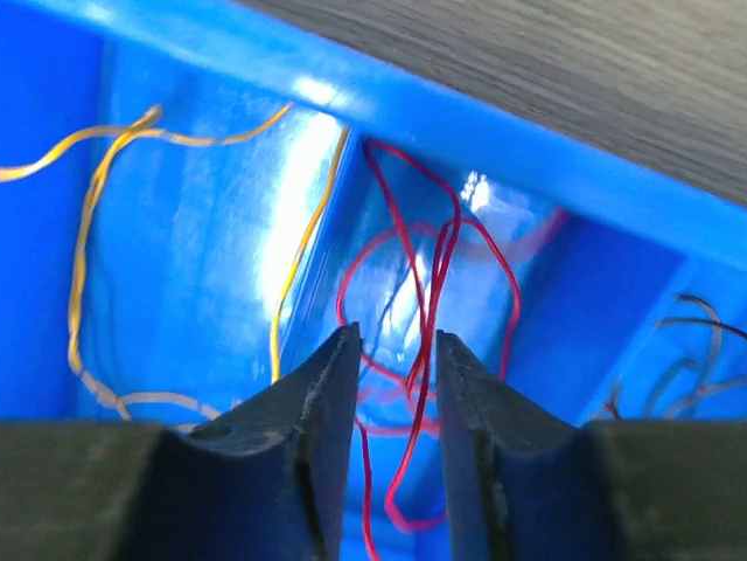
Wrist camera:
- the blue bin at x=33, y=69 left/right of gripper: left
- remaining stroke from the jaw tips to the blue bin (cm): 3.8
